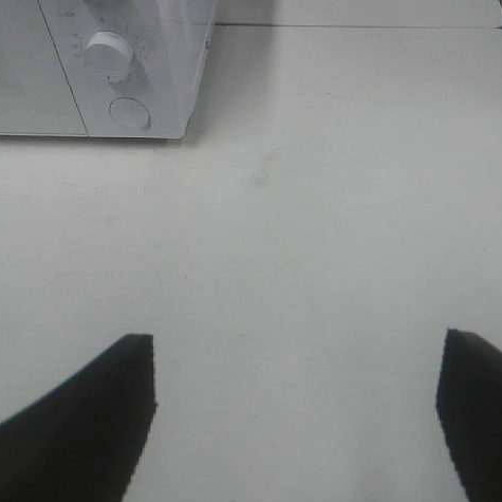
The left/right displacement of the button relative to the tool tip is 147mm left.
